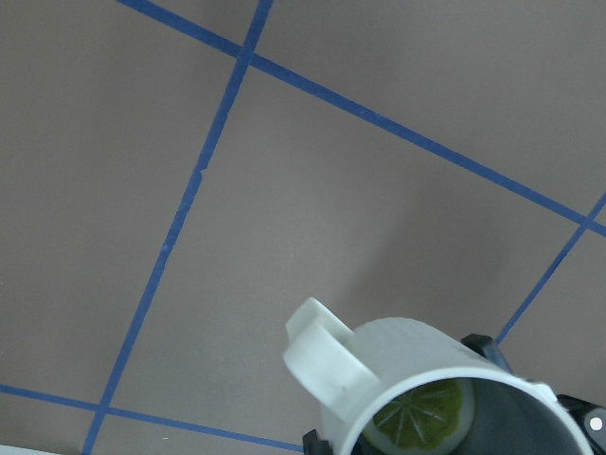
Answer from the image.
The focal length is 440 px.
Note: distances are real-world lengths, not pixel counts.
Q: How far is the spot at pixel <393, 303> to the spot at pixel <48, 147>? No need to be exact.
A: 0.36 metres
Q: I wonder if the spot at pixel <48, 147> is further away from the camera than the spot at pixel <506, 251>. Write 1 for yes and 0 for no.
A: 0
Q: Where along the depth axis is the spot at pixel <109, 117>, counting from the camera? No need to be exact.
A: 0.35 metres
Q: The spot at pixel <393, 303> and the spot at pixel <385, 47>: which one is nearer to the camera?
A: the spot at pixel <385, 47>
